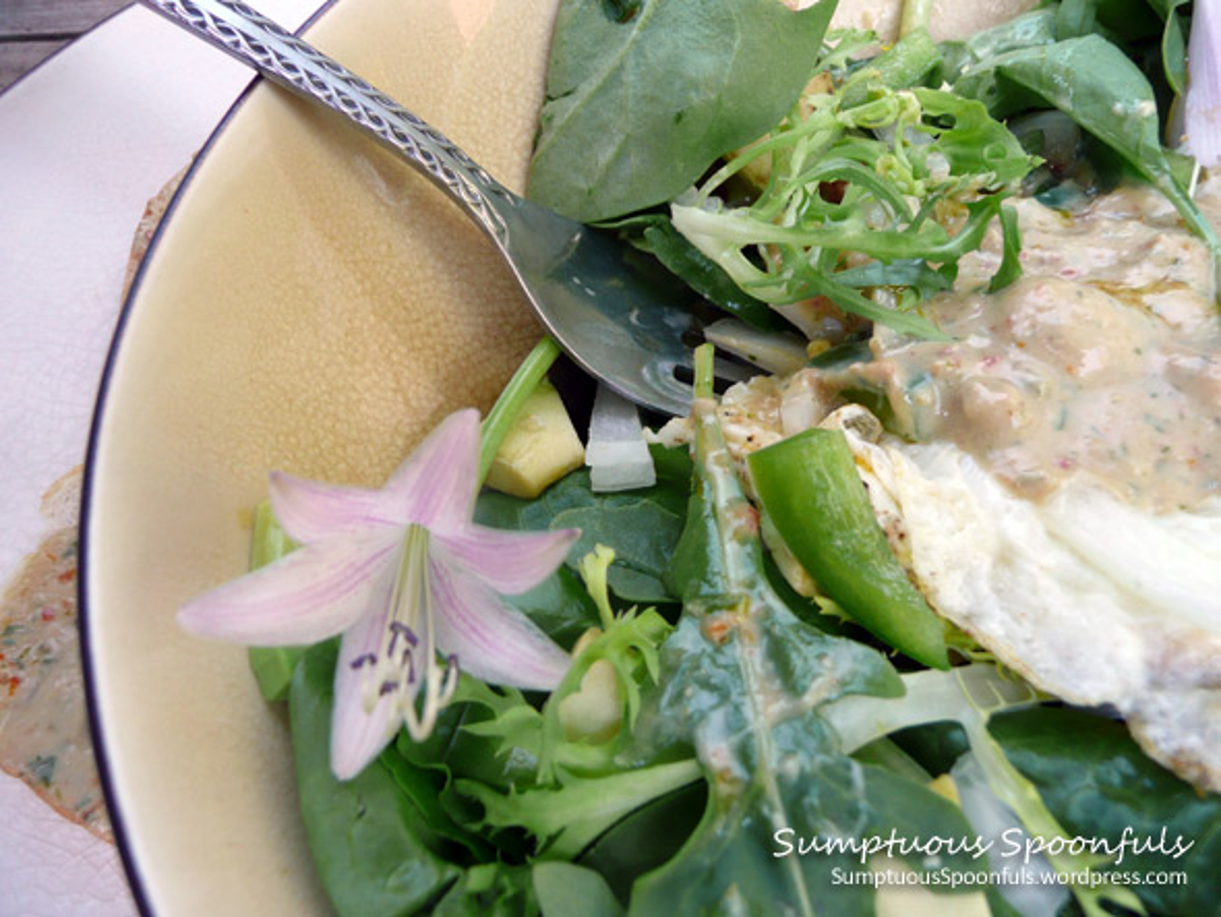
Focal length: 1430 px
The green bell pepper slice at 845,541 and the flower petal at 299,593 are 8.7 centimeters apart.
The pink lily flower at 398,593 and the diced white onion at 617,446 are 7.2 centimeters apart.
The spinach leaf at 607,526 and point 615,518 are 0.3 centimeters apart.
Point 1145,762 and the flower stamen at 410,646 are 11.8 centimeters apart.
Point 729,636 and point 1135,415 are 8.0 centimeters apart.
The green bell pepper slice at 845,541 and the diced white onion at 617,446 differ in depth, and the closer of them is the green bell pepper slice.
